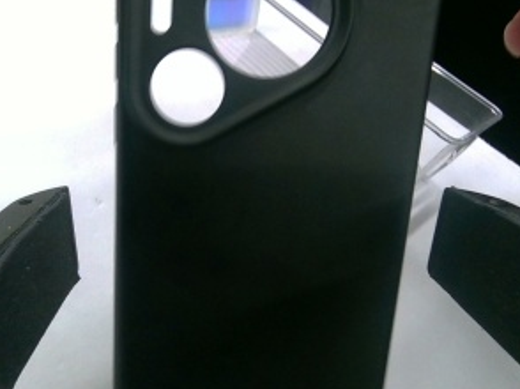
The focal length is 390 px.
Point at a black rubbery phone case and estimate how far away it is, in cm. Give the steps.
Location: (266, 193)
Endpoints: (118, 196), (411, 199)
Apparent span = √((411 - 118)² + (199 - 196)²) = 293 px
Physical span ≈ 7.4 cm
Depth = focal length × physical span / apparent span = 390 × 7.4 / 293 = 9.8 cm
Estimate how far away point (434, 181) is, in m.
0.325
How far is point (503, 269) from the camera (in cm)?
8.1
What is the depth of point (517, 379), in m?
0.217
